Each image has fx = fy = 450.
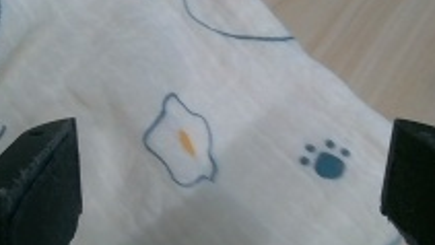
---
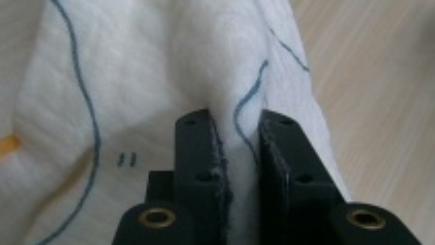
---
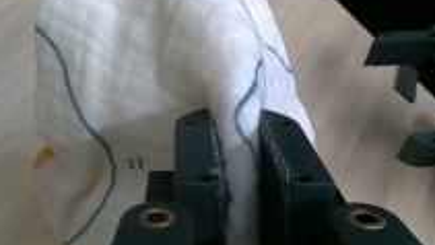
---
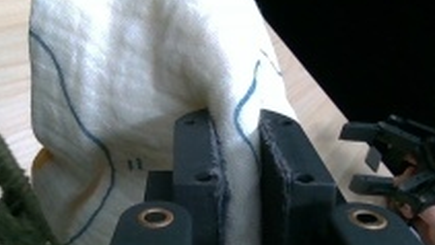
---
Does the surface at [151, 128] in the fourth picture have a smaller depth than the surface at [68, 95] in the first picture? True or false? True
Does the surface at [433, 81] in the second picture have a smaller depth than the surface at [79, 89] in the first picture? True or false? False
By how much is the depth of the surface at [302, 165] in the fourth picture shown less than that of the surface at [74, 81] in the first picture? 5 cm
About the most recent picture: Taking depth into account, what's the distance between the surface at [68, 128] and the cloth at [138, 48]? ~3 cm
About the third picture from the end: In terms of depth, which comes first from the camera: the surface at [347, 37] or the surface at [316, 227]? The surface at [316, 227]
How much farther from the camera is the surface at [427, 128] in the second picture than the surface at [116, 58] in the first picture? 10 cm
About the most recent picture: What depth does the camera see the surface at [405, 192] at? ~46 cm
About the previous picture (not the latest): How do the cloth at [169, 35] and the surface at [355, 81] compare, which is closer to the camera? The cloth at [169, 35]
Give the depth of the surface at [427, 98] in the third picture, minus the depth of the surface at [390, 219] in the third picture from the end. 34 cm
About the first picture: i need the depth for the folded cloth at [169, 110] ~14 cm
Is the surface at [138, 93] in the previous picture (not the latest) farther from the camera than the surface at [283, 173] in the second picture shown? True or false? True
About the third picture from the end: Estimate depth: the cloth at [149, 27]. ~10 cm
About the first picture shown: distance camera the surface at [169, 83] ~15 cm
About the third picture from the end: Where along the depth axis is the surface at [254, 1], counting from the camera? ~10 cm
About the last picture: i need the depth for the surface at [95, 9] ~11 cm
